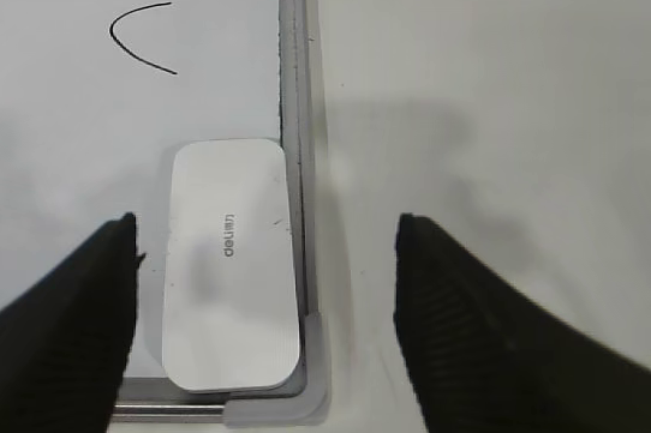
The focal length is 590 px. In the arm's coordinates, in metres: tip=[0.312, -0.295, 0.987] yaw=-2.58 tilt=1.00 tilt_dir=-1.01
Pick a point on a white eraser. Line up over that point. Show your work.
White eraser: at (230, 265)
Spot straight below the gripper: (257, 397)
Error right in the picture ≈ -0.013 m
Error up in the picture ≈ 0.055 m
Picture right, in the arm's axes = (cos(yaw), sin(yaw)) = (cos(-2.58), sin(-2.58)) = (-0.846, -0.533)
Picture up, in the arm's axes = (-sin(yaw), cos(yaw)) = (0.533, -0.846)
Move = error right · picture right + error up · picture up = -0.013 · (-0.846, -0.533) + 0.055 · (0.533, -0.846) = (0.040, -0.040) m
Goal = tip + move = (0.312, -0.295) + (0.040, -0.040) = (0.352, -0.335) m
Length of the move = √(0.040² + (-0.040)²) = 0.057 m
Lined up already (within 0.02 m)? 0.057 ≥ 0.02, so no
